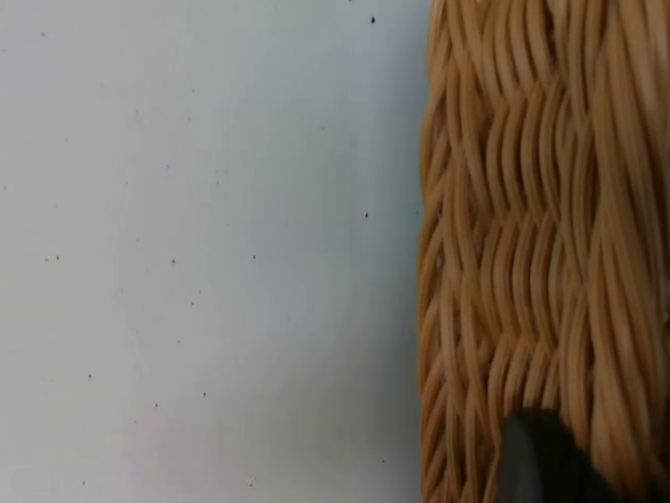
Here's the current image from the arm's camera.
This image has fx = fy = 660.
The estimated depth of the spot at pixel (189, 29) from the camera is 7 inches.
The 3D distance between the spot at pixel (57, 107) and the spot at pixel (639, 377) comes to 6 inches.
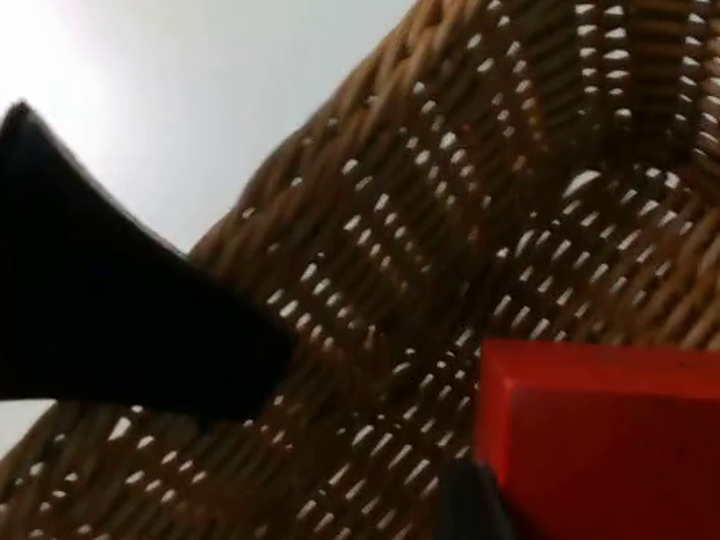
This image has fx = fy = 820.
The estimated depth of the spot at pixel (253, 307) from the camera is 7 inches.
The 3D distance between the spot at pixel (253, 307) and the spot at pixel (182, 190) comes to 7 inches.
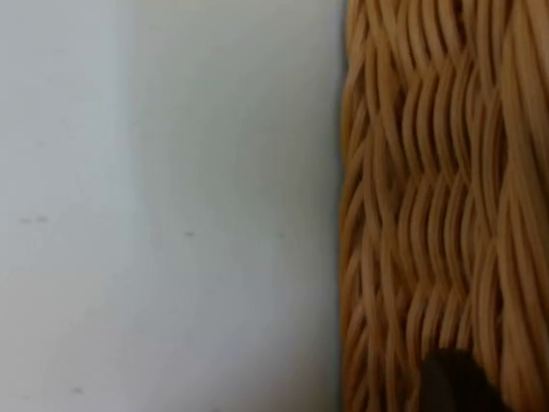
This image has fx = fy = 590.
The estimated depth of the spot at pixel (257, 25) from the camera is 5 inches.
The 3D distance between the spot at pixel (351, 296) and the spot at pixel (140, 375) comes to 2 inches.
